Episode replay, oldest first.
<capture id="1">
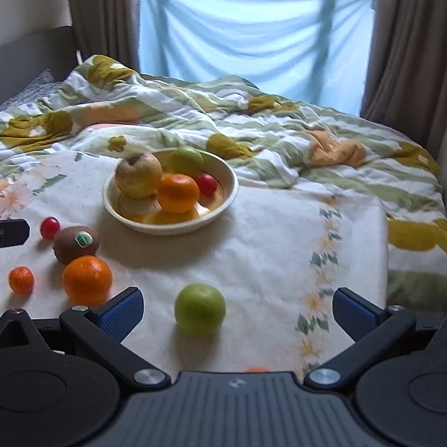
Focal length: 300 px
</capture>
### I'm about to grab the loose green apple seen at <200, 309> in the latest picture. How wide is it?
The estimated width of the loose green apple seen at <200, 309> in the latest picture is 49 mm.

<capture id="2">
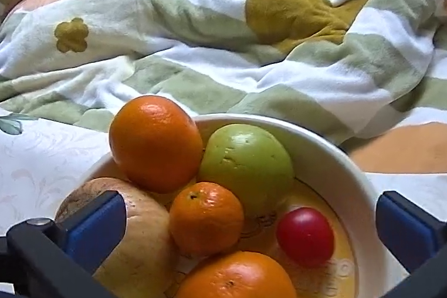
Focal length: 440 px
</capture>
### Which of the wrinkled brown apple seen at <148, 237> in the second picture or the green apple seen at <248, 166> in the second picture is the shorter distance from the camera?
Between the green apple seen at <248, 166> in the second picture and the wrinkled brown apple seen at <148, 237> in the second picture, the nearer to the camera turns out to be the wrinkled brown apple.

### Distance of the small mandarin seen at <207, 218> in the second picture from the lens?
Relative to the camera, the small mandarin seen at <207, 218> in the second picture sits at a depth of 198 mm.

